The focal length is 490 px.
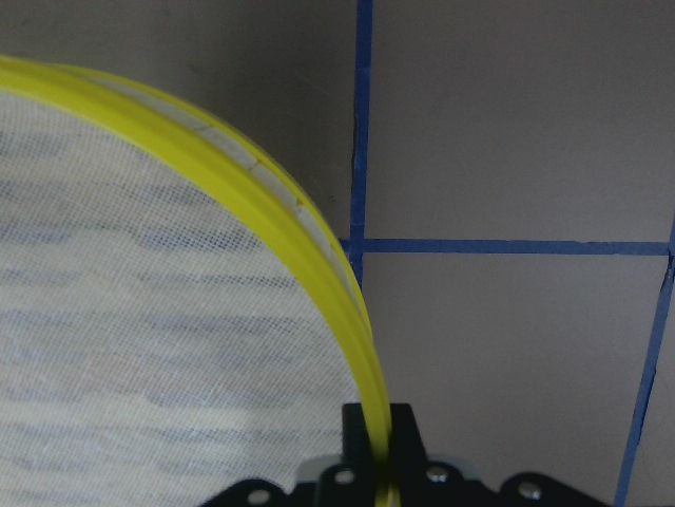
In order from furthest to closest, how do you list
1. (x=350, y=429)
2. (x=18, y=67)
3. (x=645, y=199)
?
(x=645, y=199)
(x=350, y=429)
(x=18, y=67)

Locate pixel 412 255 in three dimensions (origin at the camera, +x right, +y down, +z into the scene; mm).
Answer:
(49, 3, 349)

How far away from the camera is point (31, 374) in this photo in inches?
6.17

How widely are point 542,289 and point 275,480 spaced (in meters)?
0.26

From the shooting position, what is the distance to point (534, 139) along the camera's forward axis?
33.1 cm

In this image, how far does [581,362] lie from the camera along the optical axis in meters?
0.38

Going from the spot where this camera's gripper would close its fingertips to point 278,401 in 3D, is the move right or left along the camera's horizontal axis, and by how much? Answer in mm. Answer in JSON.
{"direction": "left", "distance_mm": 32}

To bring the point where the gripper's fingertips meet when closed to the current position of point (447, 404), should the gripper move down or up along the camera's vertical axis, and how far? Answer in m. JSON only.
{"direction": "down", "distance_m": 0.061}

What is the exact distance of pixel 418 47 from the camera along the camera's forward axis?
312mm

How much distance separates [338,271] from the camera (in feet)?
0.42

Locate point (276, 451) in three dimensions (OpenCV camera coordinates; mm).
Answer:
(-23, 69, 166)

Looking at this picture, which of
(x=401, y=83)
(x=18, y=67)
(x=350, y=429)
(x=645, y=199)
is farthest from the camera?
(x=645, y=199)

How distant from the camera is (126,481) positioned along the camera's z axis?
168 millimetres

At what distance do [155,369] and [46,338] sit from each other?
0.114 feet

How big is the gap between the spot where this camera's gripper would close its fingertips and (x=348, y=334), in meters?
0.06

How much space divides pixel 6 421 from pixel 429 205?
0.864ft

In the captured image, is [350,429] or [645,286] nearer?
[350,429]

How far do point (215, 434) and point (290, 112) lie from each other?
0.22 meters

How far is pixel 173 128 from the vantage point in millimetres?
110

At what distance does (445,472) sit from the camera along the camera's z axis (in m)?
0.11

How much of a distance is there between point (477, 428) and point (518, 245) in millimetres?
152

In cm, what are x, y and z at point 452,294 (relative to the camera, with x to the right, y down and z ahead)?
(8.0, 3.2, 35.9)

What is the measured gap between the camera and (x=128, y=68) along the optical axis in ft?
1.00

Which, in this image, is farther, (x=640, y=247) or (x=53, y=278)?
(x=640, y=247)

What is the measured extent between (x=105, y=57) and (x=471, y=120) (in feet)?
0.78

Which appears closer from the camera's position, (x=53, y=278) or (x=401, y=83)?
(x=53, y=278)

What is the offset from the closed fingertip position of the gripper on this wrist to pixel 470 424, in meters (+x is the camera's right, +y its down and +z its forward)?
(0.091, 0.079, 0.229)
